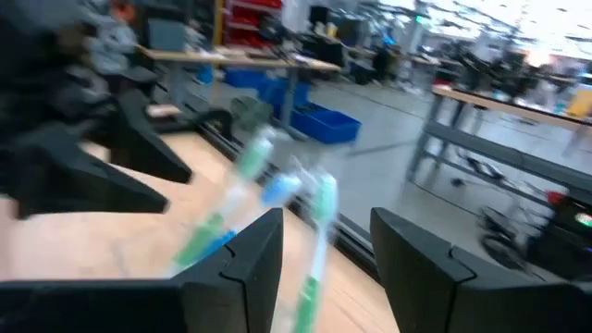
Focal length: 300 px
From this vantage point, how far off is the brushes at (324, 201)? 0.6 ft.
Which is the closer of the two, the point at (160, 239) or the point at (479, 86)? The point at (160, 239).
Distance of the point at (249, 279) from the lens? 0.2 ft.
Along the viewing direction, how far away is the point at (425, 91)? 18.0 ft.
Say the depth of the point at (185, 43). 6.7 ft.
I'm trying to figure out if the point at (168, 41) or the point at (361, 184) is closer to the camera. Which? The point at (168, 41).
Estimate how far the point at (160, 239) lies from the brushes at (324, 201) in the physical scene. 0.8 ft.
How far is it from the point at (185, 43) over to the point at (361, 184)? 5.4 ft.
